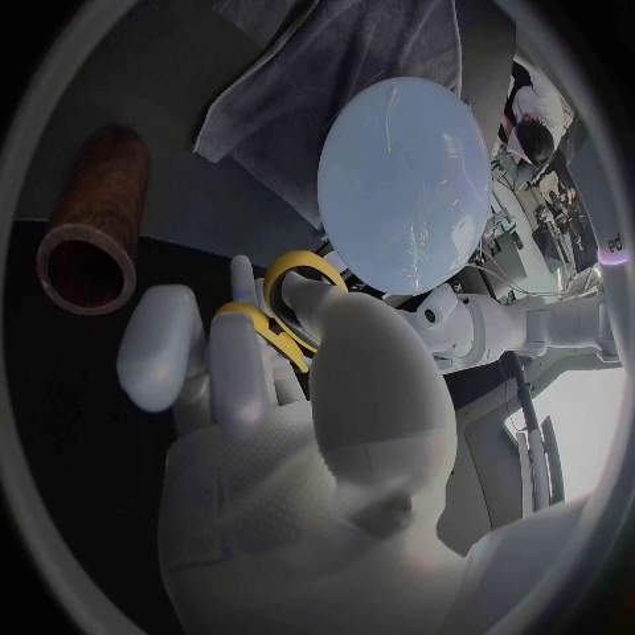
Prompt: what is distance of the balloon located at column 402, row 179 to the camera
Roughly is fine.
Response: The distance from the camera to the balloon located at column 402, row 179 is 10 centimeters.

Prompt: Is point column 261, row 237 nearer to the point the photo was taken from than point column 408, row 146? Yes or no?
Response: no

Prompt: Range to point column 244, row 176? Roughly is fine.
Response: Along the camera's viewing axis, point column 244, row 176 is 18 centimeters out.

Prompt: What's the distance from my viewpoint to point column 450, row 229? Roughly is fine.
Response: The camera is separated from point column 450, row 229 by 10 centimeters.

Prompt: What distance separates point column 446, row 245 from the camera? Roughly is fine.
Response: Point column 446, row 245 has a depth from the camera of 11 centimeters.

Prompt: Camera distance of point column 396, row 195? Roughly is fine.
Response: The distance from the camera to point column 396, row 195 comes out to 10 centimeters.

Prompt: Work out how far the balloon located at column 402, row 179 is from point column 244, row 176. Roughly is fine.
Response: The actual distance between the balloon located at column 402, row 179 and point column 244, row 176 is close to 18 centimeters.

